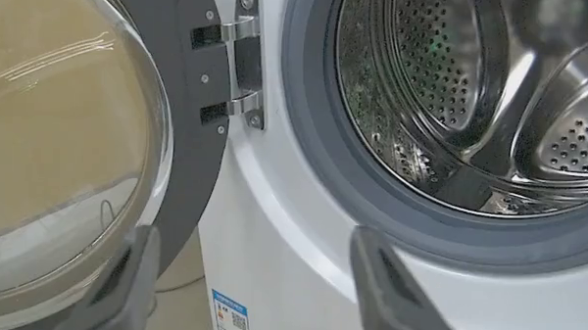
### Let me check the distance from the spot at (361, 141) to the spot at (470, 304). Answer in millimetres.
205 millimetres.

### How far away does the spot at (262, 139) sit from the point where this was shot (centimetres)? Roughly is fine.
53 centimetres.

